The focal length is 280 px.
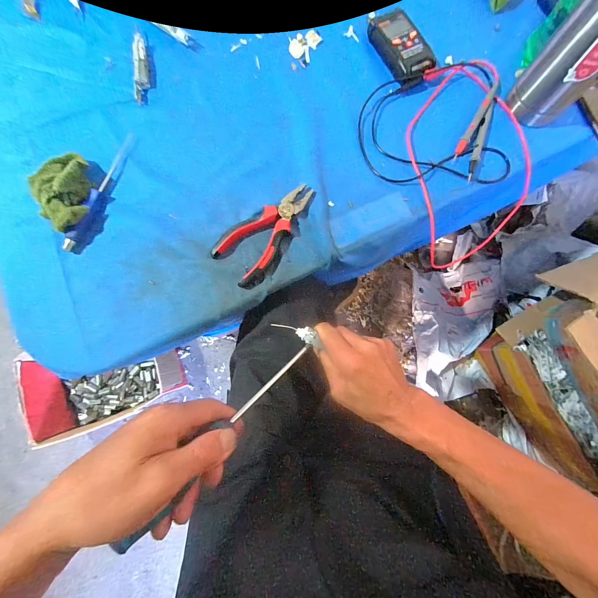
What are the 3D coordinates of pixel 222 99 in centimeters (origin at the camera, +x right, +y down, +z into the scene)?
(-11.9, -30.9, 43.5)

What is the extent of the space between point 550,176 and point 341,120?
1.857 feet

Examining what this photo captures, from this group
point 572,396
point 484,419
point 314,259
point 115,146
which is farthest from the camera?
point 484,419

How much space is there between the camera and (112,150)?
1.367ft

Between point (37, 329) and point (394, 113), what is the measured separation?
0.581m

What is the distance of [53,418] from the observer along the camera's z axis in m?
0.886

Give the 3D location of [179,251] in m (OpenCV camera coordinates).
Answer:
(-0.166, -0.066, 0.390)

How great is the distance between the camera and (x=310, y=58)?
1.444 feet

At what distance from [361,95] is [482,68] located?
0.589ft

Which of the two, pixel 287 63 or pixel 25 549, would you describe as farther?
pixel 287 63

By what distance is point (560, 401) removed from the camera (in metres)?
0.709

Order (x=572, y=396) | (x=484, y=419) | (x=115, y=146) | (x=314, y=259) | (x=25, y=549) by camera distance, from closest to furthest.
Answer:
1. (x=25, y=549)
2. (x=314, y=259)
3. (x=115, y=146)
4. (x=572, y=396)
5. (x=484, y=419)

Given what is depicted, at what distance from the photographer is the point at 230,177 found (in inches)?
16.04

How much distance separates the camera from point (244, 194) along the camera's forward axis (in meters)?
0.396

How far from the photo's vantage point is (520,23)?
17.16 inches

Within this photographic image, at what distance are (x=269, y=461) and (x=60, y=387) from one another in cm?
94.1

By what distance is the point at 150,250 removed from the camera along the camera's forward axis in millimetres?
396

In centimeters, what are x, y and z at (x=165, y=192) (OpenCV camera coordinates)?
(-19.4, -15.4, 40.8)

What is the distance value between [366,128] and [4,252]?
0.534m

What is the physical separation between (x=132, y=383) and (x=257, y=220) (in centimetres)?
85.3

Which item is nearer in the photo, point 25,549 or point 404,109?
point 25,549

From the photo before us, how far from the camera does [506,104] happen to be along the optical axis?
16.46 inches
